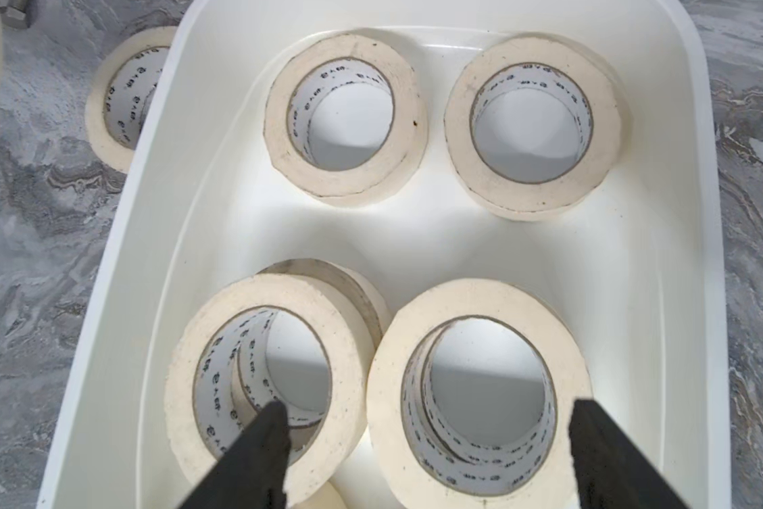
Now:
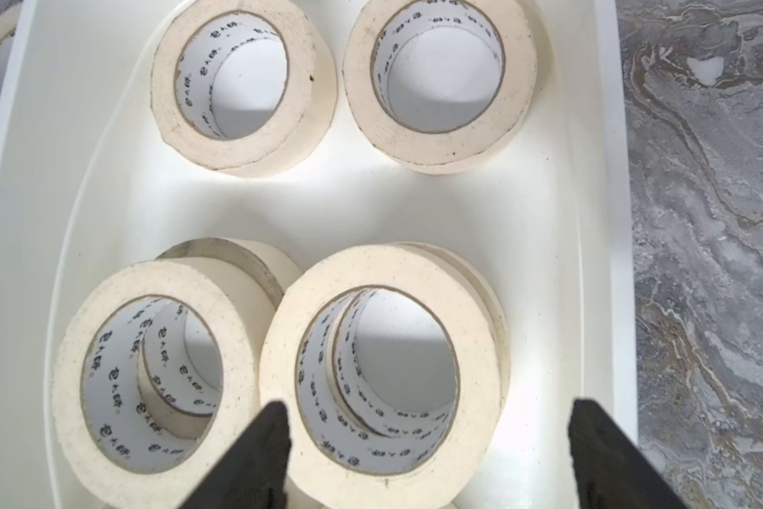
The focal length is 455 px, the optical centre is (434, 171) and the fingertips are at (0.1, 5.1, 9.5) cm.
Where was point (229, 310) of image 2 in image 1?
[341, 327]
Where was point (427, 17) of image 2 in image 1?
[517, 79]
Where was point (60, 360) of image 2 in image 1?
[176, 359]
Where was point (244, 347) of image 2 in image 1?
[354, 363]
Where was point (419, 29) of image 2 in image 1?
[507, 89]
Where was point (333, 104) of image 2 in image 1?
[424, 148]
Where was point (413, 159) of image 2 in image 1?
[506, 205]
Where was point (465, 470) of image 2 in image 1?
[560, 498]
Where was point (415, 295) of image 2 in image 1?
[518, 328]
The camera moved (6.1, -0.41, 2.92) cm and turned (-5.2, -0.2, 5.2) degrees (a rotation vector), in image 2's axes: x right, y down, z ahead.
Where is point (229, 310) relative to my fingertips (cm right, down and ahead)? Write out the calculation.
In image 1: (341, 327)
Lens distortion: small
Corrected for the turn = (341, 327) rotated by (5.2, 0.2, -5.2) degrees = (357, 289)
Disparity in x = 357 - 229 = 128 px
Pixels from centre = 357 - 434 = -77 px
Depth = (focal length × move right - pixels from centre × move ahead) / disparity = (455 × 6.1 - (-77) × 2.92) / 128 = (2775.5 - (-224.84)) / 128 = 3000.34 / 128 = 23.4 cm
Right of the camera ≈ -10.6 cm
Down from the camera ≈ 6.7 cm
From the fingertips = (right, down, depth) - fingertips = (-10.6, 6.7, 23.4) - (0.1, 5.1, 9.5) = (-10.7, 1.6, 13.9) cm
If I closed now, would that point be between the fingertips? no
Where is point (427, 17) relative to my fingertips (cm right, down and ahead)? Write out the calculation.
In image 1: (517, 79)
Lens distortion: small
Corrected for the turn = (517, 79) rotated by (5.2, 0.2, -5.2) degrees = (510, 28)
Disparity in x = 510 - 427 = 83 px
Pixels from centre = 510 - 434 = 76 px
Depth = (focal length × move right - pixels from centre × move ahead) / disparity = (455 × 6.1 - 76 × 2.92) / 83 = (2775.5 - 221.92) / 83 = 2553.58 / 83 = 30.8 cm
Right of the camera ≈ -0.5 cm
Down from the camera ≈ -9.7 cm
From the fingertips = (right, down, depth) - fingertips = (-0.5, -9.7, 30.8) - (0.1, 5.1, 9.5) = (-0.6, -14.8, 21.3) cm
If I closed now, would that point be between the fingertips? no
